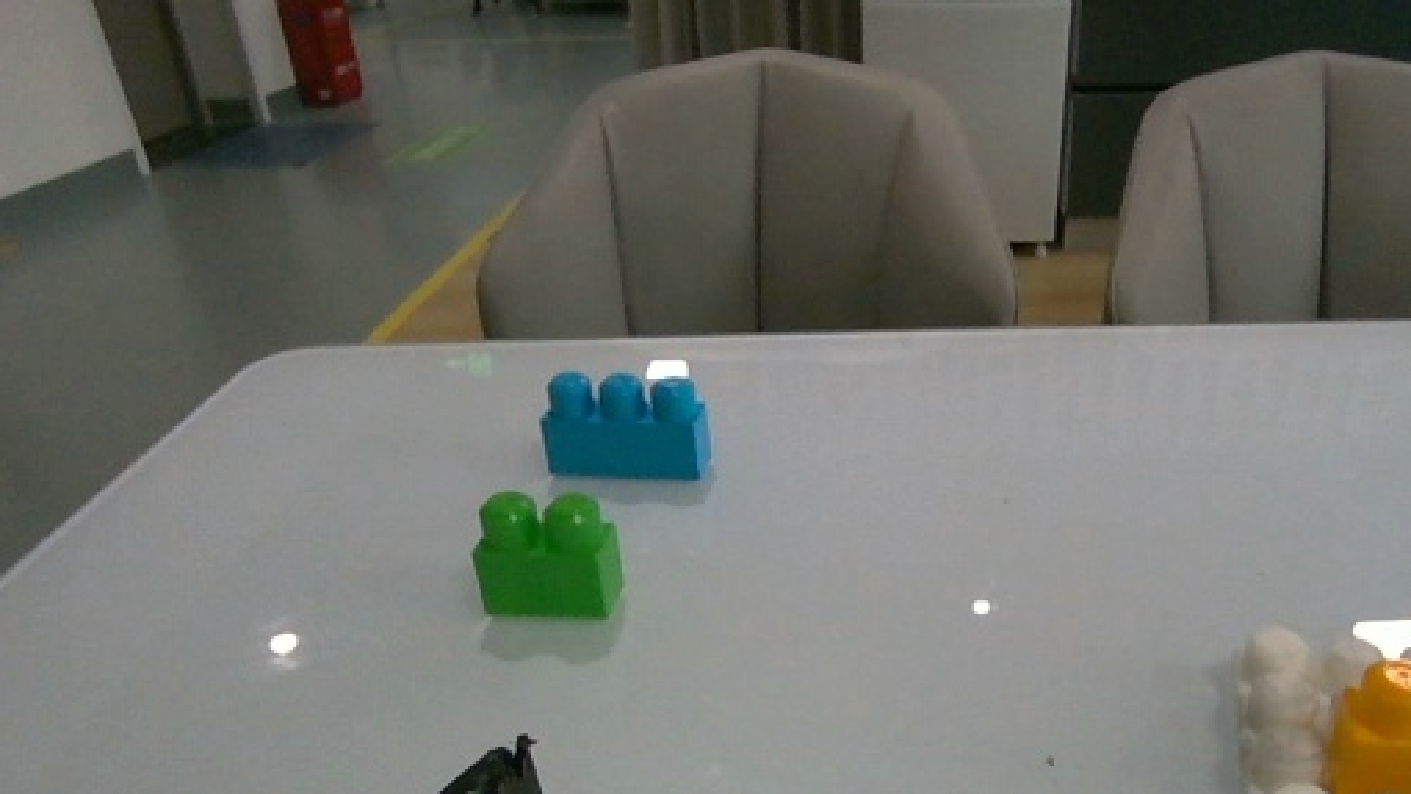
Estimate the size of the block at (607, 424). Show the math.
Physical size ≈ 10.0 cm
Edge pixels: (543, 422), (706, 429)
Size in pixels = √((706 − 543)² + (429 − 422)²) = 163 px
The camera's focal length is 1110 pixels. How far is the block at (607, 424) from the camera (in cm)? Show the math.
Distance from the camera = focal length × physical size ÷ size in pixels = 1110 × 10.0 ÷ 163 = 68.1 cm
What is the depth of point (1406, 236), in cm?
103.4
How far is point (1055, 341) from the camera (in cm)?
88.2
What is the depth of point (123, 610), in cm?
57.6
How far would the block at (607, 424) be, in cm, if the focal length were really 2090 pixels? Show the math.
Distance from the camera = focal length × physical size ÷ size in pixels = 2090 × 10.0 ÷ 163 = 128.2 cm
